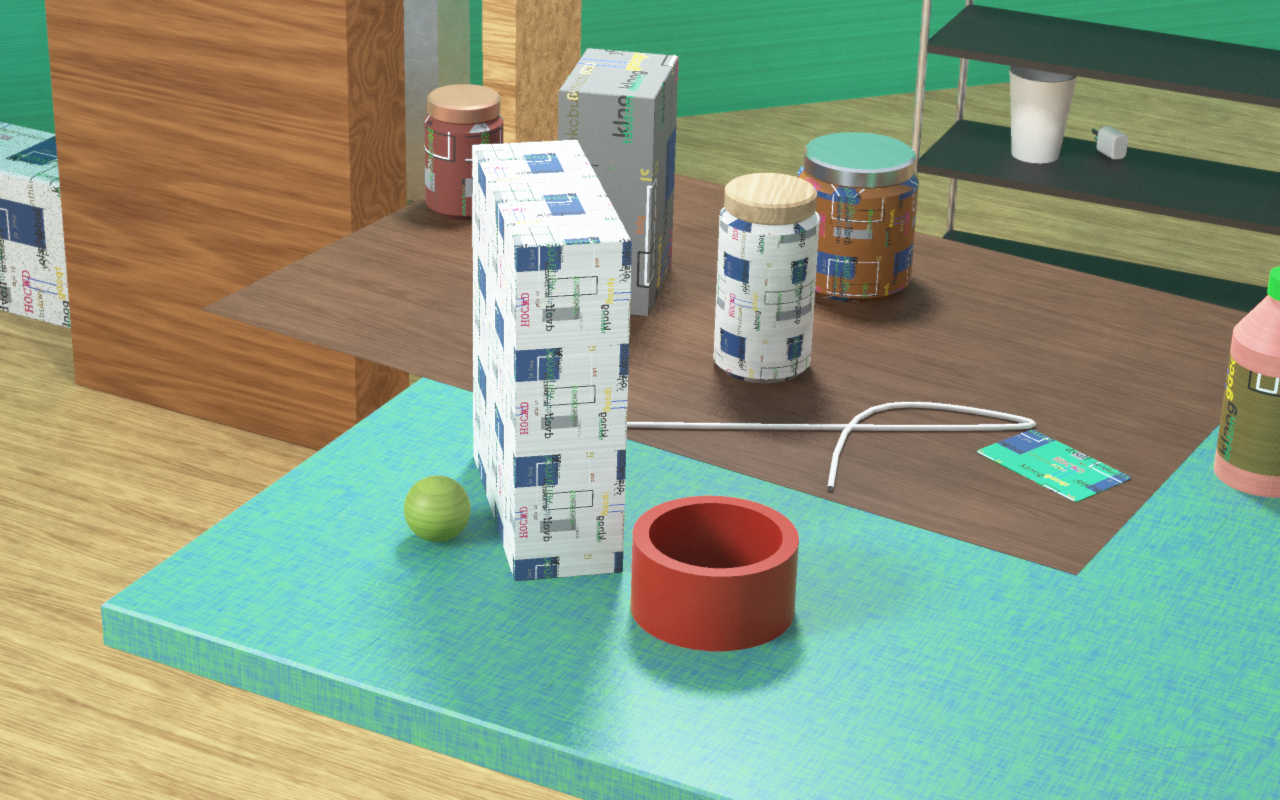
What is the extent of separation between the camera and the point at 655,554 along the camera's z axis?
1397mm

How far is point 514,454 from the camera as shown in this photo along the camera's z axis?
1.43m

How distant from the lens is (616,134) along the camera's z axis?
1.75m

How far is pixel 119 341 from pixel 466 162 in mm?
1686

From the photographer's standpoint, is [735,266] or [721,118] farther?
[721,118]

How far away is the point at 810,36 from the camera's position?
4709 mm

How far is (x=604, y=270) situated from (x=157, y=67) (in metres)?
2.03

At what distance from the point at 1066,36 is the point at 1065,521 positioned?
166.5cm

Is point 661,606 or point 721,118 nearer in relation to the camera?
point 661,606

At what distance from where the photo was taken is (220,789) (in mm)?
2702

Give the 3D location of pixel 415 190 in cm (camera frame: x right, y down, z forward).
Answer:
(-38.0, -35.4, 424.2)

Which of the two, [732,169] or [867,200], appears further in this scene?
[732,169]

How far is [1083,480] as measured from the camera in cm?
159.2

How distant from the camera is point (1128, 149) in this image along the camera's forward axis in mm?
3194

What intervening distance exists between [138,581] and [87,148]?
2.05m

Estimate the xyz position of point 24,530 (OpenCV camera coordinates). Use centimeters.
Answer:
(-78.5, 16.7, 320.1)

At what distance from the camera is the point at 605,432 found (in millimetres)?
1430
